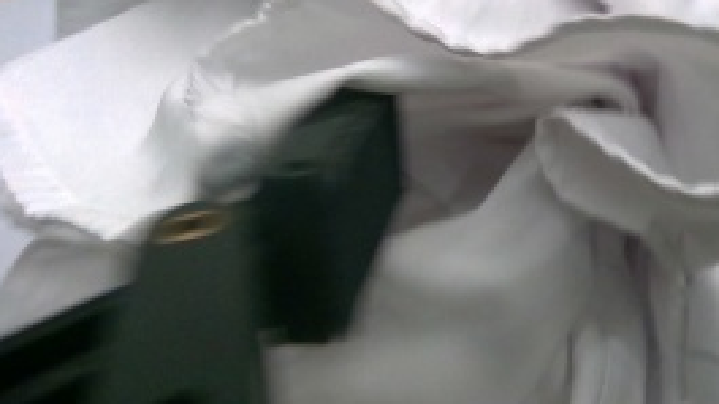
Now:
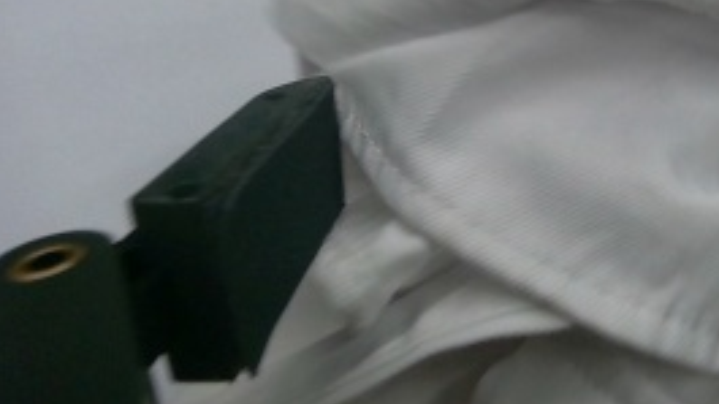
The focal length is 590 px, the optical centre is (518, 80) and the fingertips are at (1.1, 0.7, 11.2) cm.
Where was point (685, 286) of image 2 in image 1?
[466, 254]
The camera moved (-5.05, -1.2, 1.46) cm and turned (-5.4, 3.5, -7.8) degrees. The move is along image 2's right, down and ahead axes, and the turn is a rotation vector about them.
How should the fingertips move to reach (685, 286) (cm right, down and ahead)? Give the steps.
Match in image 1: (466, 254)
Lens distortion: small
Corrected for the turn = (466, 254) rotated by (5.4, -3.5, 7.8) degrees = (412, 185)
Disparity in x = 412 - 685 = -273 px
Pixels from centre = 412 - 518 = -106 px
Depth = (focal length * move right - pixels from centre * move ahead) / disparity = (590 * (-5.05) - (-106) * 1.46) / (-273) = (-2979.5 - (-154.76)) / (-273) = -2824.74 / (-273) = 10.3 cm
Right of the camera = (x - centre x) * depth / focal length = (685 - 518) * 10.3 / 590 = 2.9 cm
Down from the camera = (y - centre y) * depth / focal length = (286 - 80) * 10.3 / 590 = 3.6 cm
From the fingertips = (right, down, depth) - fingertips = (2.9, 3.6, 10.3) - (1.1, 0.7, 11.2) = (1.8, 2.9, -0.9) cm
If I closed now, would that point be between the fingertips? no
